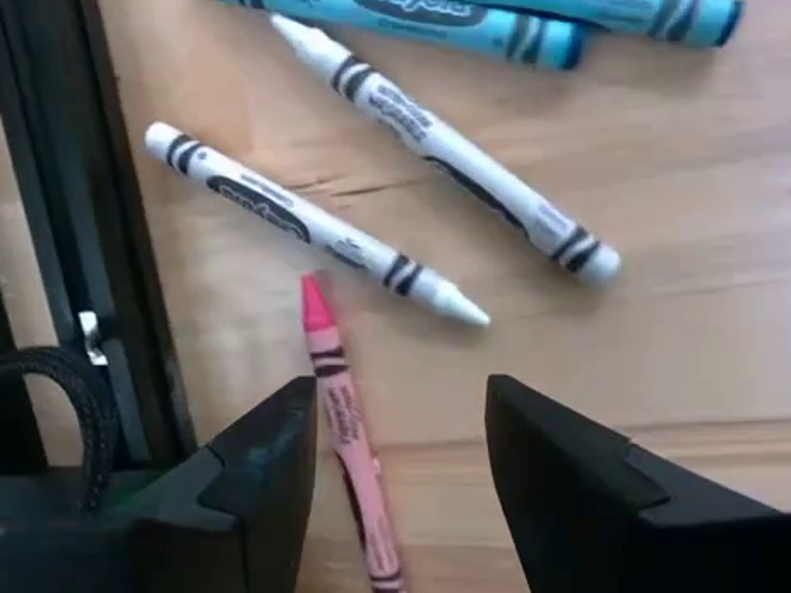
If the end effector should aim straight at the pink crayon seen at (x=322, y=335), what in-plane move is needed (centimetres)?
Left 1.8 cm / up 0.2 cm.
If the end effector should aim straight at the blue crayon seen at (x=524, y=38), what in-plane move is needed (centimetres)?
Right 2.4 cm / up 6.8 cm.
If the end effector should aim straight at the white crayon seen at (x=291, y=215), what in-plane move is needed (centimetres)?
Left 2.5 cm / up 3.1 cm.
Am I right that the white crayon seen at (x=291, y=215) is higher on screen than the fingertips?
Yes.
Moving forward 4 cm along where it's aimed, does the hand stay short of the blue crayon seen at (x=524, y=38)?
No.
